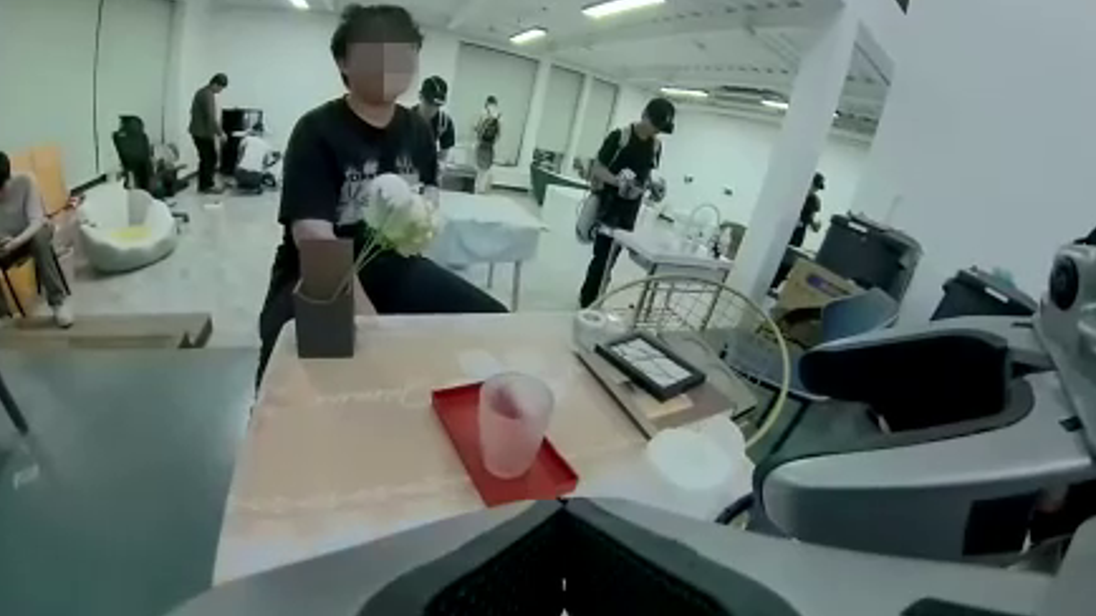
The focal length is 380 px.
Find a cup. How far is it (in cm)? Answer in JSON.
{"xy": [513, 405], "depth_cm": 38.7}
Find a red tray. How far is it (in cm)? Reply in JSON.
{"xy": [546, 478], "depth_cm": 39.9}
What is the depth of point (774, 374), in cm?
125.5
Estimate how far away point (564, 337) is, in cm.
69.8
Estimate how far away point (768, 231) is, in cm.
231.8
